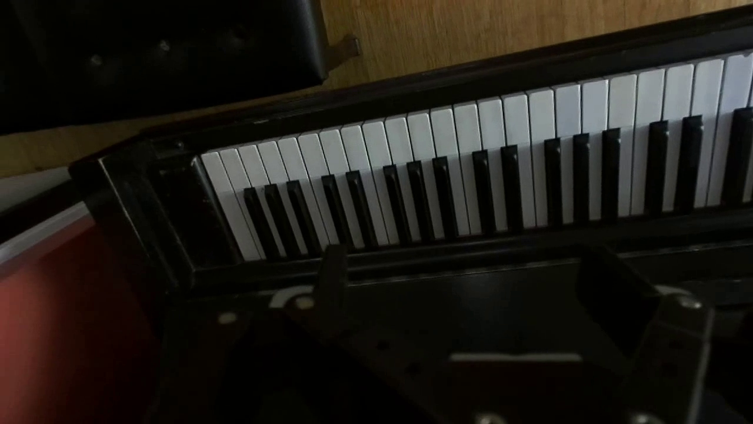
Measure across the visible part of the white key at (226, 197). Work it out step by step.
Real size ≈ 14.3 cm
Edge pixels: (207, 153), (254, 259)
Size in pixels = √((254 − 207)² + (259 − 153)²) = 116 px
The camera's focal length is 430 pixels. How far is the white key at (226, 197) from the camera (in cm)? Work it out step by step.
Depth = focal length × real size / size in pixels = 430 × 14.3 / 116 = 53.0 cm
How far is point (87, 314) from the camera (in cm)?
63.8
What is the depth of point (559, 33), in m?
1.04
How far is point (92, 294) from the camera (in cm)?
64.6
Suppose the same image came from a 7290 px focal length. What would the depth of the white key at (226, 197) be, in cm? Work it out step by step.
Depth = focal length × real size / size in pixels = 7290 × 14.3 / 116 = 898.7 cm
